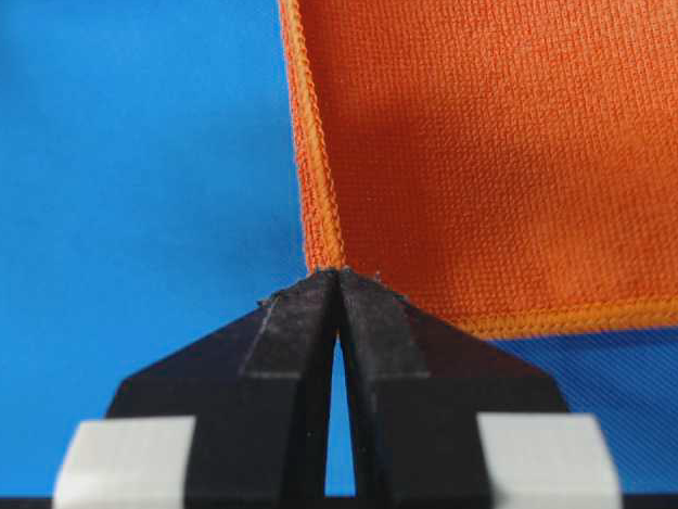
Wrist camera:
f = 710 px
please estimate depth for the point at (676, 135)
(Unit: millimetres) 203
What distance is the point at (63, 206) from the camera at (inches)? 10
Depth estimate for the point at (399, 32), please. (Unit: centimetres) 22
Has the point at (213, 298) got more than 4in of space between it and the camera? Yes
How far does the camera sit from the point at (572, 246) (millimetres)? 198
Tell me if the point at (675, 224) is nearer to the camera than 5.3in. No
